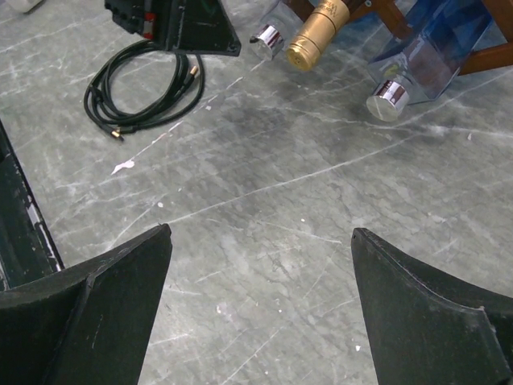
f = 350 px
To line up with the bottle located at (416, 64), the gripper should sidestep right.
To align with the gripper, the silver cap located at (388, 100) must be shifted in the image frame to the left.
